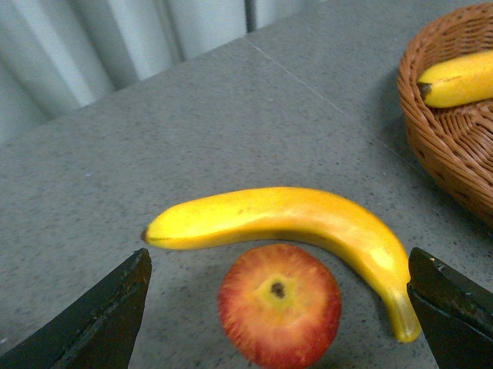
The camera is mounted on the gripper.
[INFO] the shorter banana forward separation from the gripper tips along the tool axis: 9 cm
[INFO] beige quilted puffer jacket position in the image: can't see any beige quilted puffer jacket
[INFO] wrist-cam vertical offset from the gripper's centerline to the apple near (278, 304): down 5 cm
